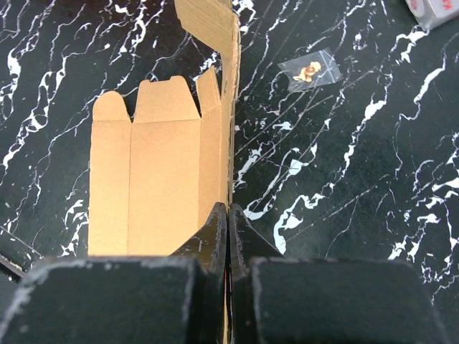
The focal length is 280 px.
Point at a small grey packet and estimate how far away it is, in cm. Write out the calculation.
Pixel: (314, 69)
Edge pixels: (288, 78), (336, 63)
Apparent size = √((336 - 288)² + (78 - 63)²) = 50 px
True size ≈ 5.7 cm
Distance from the camera = focal length × true size / apparent size = 280 × 5.7 / 50 = 31.9 cm
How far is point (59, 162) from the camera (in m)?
0.339
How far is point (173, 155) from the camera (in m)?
0.317
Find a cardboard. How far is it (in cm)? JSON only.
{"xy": [161, 166], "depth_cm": 31.9}
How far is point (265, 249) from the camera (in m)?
0.086
